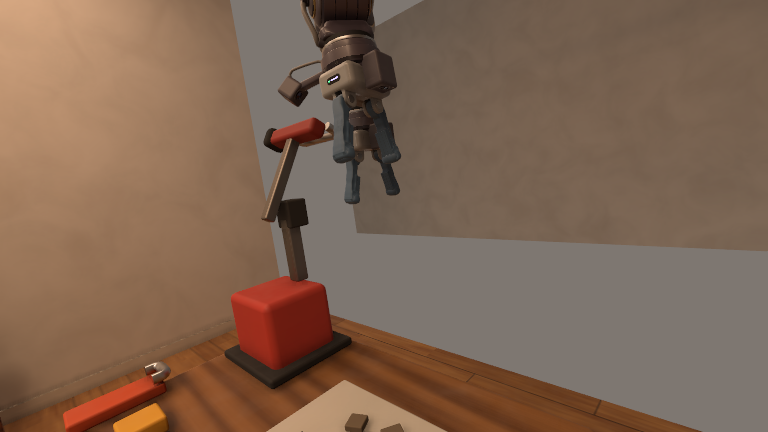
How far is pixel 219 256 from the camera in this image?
2.720 meters

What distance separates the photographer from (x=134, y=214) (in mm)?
2333

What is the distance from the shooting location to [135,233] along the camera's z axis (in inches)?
92.00

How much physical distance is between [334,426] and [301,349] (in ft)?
0.592

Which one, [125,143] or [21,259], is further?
[125,143]

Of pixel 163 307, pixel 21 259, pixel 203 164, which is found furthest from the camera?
pixel 203 164

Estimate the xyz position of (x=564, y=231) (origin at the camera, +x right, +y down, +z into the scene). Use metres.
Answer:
(2.027, 0.174, 3.953)

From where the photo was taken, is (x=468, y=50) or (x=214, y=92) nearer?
(x=214, y=92)

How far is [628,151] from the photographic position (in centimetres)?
340.7

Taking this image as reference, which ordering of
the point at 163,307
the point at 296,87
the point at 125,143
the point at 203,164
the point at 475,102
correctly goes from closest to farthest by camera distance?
the point at 296,87 → the point at 125,143 → the point at 163,307 → the point at 203,164 → the point at 475,102

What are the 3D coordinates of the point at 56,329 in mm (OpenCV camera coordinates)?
(-1917, 664, 2061)

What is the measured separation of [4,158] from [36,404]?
4.534ft

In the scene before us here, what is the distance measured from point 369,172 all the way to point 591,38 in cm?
352.4

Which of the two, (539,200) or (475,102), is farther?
(475,102)

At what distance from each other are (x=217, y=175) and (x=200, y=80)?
27.95 inches

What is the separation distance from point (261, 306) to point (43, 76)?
2490 millimetres

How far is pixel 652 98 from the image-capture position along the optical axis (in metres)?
3.209

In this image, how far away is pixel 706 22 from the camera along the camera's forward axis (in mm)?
2882

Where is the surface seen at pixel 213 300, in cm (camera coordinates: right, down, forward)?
(-130.1, 64.5, 268.7)

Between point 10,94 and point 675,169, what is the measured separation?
4.864 meters

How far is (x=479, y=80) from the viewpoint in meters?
4.308

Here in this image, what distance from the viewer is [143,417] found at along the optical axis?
46.5cm

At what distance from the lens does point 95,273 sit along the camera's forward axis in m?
2.189
